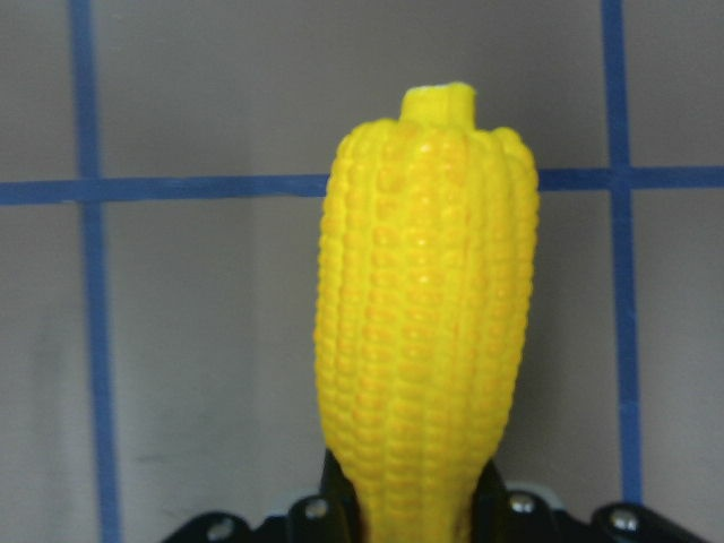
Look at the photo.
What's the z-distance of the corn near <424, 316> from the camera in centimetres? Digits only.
11.9
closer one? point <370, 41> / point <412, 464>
point <412, 464>
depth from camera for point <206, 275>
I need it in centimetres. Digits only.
22.9
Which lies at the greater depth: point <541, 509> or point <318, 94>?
point <318, 94>
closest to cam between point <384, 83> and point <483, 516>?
point <483, 516>
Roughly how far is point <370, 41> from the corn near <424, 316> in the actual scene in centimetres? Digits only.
15.6
